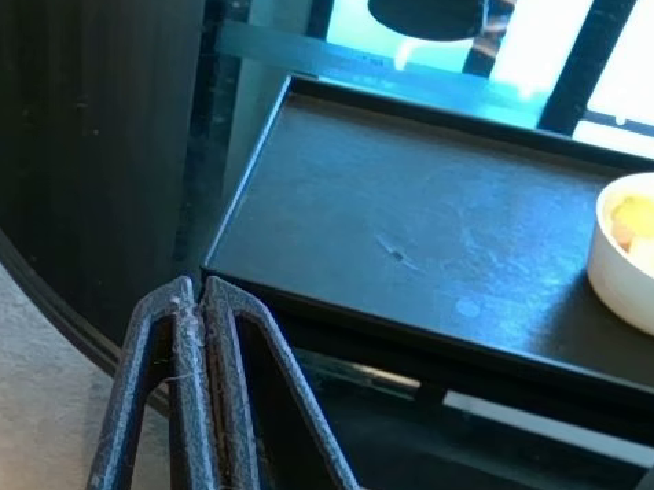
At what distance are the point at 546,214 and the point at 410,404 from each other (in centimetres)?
21.2

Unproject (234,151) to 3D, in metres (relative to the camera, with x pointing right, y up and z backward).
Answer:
(-0.069, 0.068, -0.678)

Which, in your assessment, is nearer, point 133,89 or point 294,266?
point 294,266

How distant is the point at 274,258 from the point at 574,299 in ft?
0.617

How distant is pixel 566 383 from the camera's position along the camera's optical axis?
1.766 feet

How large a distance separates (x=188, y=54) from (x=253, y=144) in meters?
0.136

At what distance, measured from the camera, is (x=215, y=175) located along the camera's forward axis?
649mm

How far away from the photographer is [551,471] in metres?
0.500

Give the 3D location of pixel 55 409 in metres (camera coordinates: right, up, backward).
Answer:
(-0.311, -0.190, -0.996)

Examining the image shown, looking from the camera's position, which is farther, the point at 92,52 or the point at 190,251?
the point at 92,52

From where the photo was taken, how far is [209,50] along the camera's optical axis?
0.785 meters

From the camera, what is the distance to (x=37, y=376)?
1.030 meters

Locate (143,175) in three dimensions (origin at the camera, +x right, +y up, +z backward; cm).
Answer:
(-12.8, 4.9, -63.2)

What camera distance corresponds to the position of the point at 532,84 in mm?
840

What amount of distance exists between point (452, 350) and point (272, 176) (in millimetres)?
187

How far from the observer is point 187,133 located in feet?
2.236

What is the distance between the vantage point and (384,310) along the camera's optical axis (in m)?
0.564

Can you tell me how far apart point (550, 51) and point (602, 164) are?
19.5 cm

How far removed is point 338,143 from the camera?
2.270ft

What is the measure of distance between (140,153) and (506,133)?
27.5cm

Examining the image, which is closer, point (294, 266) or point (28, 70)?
point (294, 266)
